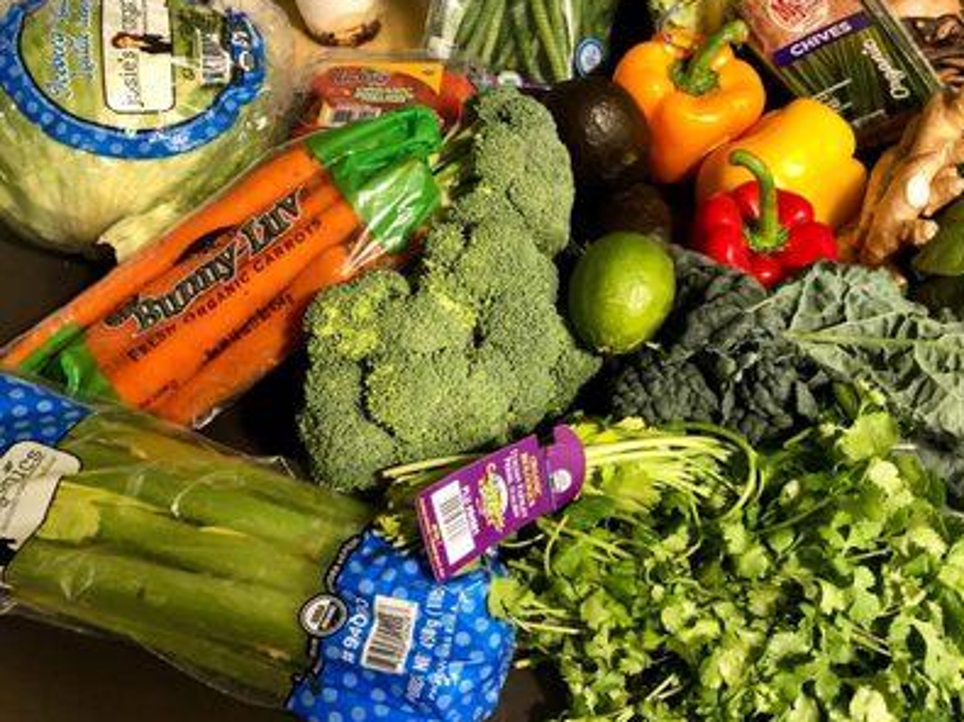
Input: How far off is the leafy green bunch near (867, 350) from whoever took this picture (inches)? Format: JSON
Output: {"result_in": 37.8}
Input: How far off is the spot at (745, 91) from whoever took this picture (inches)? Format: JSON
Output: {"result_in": 45.9}
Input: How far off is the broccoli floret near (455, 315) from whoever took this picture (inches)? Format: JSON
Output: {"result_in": 36.7}
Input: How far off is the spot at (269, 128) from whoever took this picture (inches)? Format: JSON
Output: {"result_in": 42.3}
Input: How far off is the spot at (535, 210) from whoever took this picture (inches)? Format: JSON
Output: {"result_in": 38.6}
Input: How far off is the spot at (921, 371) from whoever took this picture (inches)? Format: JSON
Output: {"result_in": 37.4}
